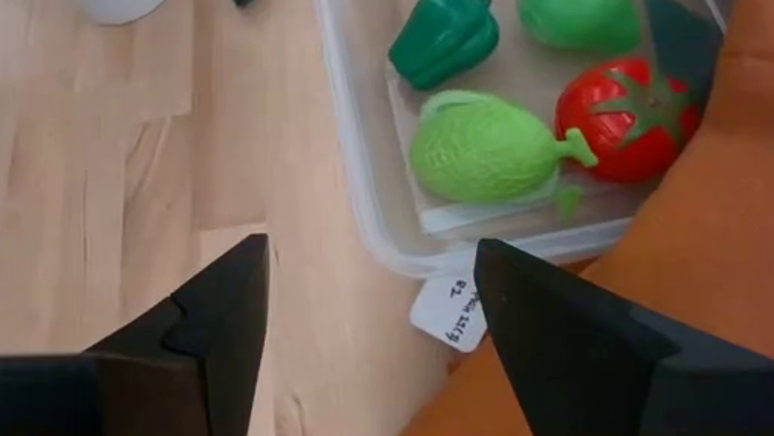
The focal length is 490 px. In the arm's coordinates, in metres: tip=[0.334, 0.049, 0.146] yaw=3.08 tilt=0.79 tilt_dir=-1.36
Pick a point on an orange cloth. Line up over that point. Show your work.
Orange cloth: at (706, 262)
Where the gripper would land: (419, 322)
Error right in the image ≈ 0.097 m
Error up in the image ≈ 0.009 m
Image right, in the arm's axes = (cos(yaw), sin(yaw)) = (cos(3.08), sin(3.08)) = (-0.998, 0.062)
Image up, in the arm's axes = (-sin(yaw), cos(yaw)) = (-0.062, -0.998)
Move = error right × image right + error up × image up = 0.097 × (-0.998, 0.062) + 0.009 × (-0.062, -0.998) = (-0.097, -0.003) m
Target = tip + move = (0.334, 0.049) + (-0.097, -0.003) = (0.237, 0.046) m
Length of the move = √((-0.097)² + (-0.003)²) = 0.097 m
Lined up before moving (within 0.02 m)? 0.097 ≥ 0.02, so no
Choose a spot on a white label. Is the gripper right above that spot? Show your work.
White label: at (448, 317)
Where the gripper would land: (419, 322)
Error right in the image ≈ 0.013 m
Error up in the image ≈ 0.002 m
Image right, in the arm's axes = (cos(yaw), sin(yaw)) = (cos(3.08), sin(3.08)) = (-0.998, 0.062)
Image up, in the arm's axes = (-sin(yaw), cos(yaw)) = (-0.062, -0.998)
Move = error right × image right + error up × image up = 0.013 × (-0.998, 0.062) + 0.002 × (-0.062, -0.998) = (-0.013, -0.001) m
Target = tip + move = (0.334, 0.049) + (-0.013, -0.001) = (0.321, 0.048) m
Length of the move = √((-0.013)² + (-0.001)²) = 0.013 m
Lined up (within 0.02 m)? 0.013 < 0.02, so yes
